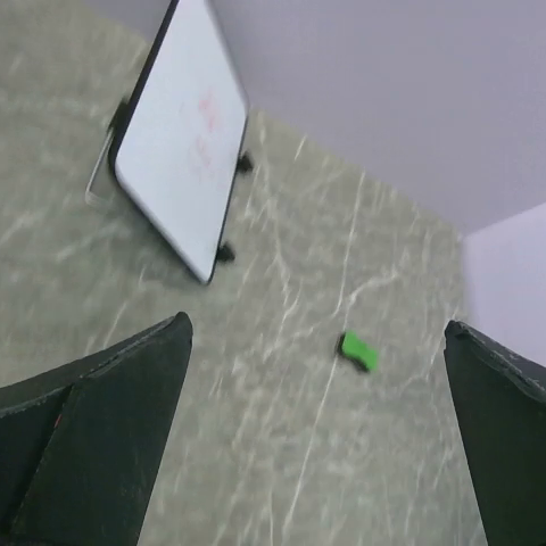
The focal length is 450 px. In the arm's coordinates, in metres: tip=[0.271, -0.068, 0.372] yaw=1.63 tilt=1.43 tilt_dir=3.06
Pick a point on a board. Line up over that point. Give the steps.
Board: pixel (182, 137)
Going straight down, the gripper lands at: (33, 434)
Offset right in the picture ≈ 0.025 m
Offset up in the picture ≈ 0.282 m
Picture right, in the arm's axes = (cos(yaw), sin(yaw)) = (cos(1.63), sin(1.63)) = (-0.059, 0.998)
Picture up, in the arm's axes = (-sin(yaw), cos(yaw)) = (-0.998, -0.059)
Move = offset right · picture right + offset up · picture up = 0.025 · (-0.059, 0.998) + 0.282 · (-0.998, -0.059) = (-0.283, 0.008) m
Goal = tip + move = (0.271, -0.068) + (-0.283, 0.008) = (-0.012, -0.060) m
Distance to move = √((-0.283)² + 0.008²) = 0.283 m
Lined up already (within 0.02 m)? 0.283 ≥ 0.02, so no
